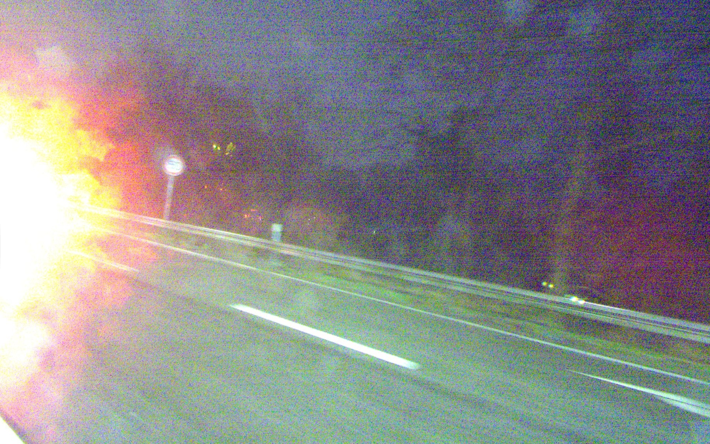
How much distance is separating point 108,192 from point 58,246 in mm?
16124

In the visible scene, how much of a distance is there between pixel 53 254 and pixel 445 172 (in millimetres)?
14455

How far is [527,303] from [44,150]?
33475 millimetres

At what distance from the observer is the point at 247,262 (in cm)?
1094

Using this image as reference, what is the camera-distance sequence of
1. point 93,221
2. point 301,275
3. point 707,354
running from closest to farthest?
point 707,354
point 301,275
point 93,221

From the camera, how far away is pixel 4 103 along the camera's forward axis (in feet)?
141

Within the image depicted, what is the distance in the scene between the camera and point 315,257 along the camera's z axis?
33.1 ft

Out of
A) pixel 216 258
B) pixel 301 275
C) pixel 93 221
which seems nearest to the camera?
pixel 301 275

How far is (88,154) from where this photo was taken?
26.5 meters

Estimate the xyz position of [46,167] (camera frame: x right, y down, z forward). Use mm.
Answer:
(-22544, -4524, 26545)

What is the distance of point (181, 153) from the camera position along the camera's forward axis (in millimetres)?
14253

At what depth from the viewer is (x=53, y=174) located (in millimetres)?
26823

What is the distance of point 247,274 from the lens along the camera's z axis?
9298 mm

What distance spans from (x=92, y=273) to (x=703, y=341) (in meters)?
10.7

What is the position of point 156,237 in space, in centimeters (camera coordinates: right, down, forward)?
(-753, 19, 1374)

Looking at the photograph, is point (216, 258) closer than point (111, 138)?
Yes

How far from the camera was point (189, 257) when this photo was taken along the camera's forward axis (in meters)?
11.0

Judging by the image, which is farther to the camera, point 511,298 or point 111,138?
point 111,138

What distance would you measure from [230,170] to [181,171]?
6200 mm

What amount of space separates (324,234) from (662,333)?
10543 mm

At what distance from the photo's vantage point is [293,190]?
54.0ft

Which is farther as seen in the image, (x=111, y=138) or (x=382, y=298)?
(x=111, y=138)

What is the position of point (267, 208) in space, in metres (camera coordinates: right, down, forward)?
(-4.16, -1.05, 17.14)
